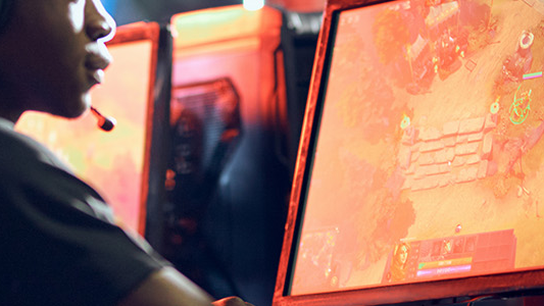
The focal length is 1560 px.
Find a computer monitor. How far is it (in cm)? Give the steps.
Location: (128, 133)
Opposite edges: (117, 223), (142, 21)
Size in pixels = sqrt((142 - 117)**2 + (223 - 21)**2) = 204 px
Actual size ~ 30.7 cm
Depth = focal length * actual size / size in pixels = 1560 * 30.7 / 204 = 234.8 cm
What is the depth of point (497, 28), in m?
1.885
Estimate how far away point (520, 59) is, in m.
1.854
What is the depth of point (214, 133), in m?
2.499
